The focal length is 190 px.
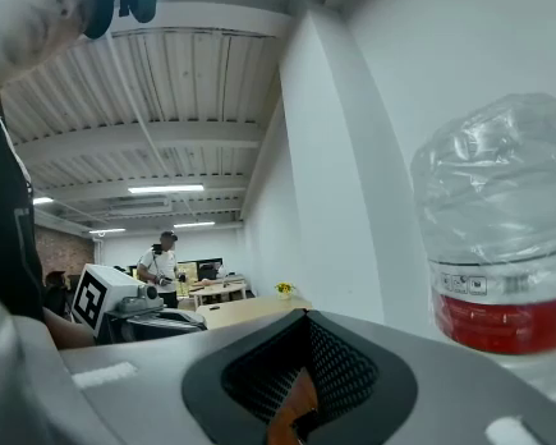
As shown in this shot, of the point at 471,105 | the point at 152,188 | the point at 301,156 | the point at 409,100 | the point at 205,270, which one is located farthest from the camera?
the point at 205,270

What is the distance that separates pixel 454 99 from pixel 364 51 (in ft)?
1.821

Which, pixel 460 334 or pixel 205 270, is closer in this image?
pixel 460 334

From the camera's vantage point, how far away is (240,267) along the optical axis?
455.4 cm

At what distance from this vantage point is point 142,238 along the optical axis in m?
4.423

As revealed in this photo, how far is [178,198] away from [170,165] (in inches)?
50.09

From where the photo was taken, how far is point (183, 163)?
3135 mm

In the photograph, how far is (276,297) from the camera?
6.076ft

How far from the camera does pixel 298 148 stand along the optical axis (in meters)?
0.949

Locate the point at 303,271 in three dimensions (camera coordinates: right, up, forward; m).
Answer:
(0.203, -0.405, 1.552)

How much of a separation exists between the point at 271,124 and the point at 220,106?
2.346ft

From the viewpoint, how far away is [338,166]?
2.037ft

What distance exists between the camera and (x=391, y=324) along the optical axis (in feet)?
1.494

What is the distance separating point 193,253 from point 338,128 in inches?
175.17

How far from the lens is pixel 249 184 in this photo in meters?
3.336

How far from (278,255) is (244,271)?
262.4 cm

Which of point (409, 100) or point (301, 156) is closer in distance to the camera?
point (409, 100)

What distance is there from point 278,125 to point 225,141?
0.739 m

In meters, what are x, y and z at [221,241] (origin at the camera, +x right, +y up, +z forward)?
(-1.335, -0.437, 4.584)

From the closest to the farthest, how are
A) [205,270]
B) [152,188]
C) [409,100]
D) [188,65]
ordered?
[409,100] < [188,65] < [152,188] < [205,270]

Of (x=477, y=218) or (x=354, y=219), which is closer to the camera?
(x=477, y=218)

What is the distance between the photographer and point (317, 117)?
721 mm

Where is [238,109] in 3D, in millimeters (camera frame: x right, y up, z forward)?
(-503, 1332, 2117)
